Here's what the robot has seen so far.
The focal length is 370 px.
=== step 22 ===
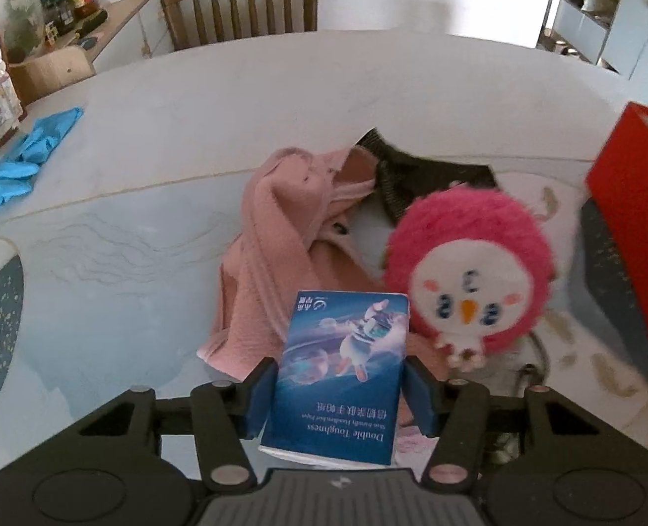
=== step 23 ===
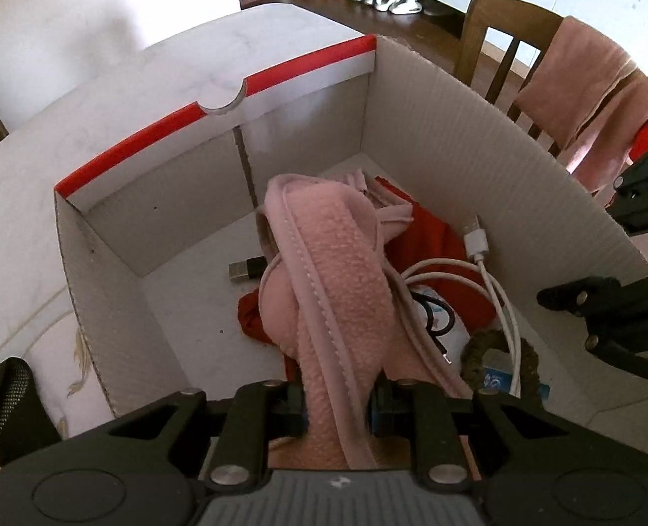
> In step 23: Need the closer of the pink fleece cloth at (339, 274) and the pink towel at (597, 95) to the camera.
The pink fleece cloth
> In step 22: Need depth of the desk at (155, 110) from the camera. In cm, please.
38.8 centimetres
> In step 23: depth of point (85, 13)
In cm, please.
70.1 centimetres
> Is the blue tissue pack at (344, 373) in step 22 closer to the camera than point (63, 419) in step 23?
Yes
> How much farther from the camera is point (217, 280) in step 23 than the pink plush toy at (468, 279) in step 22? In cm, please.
6.6 centimetres
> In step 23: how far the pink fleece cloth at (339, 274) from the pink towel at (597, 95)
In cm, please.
57.4 centimetres
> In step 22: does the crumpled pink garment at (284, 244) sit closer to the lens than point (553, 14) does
Yes
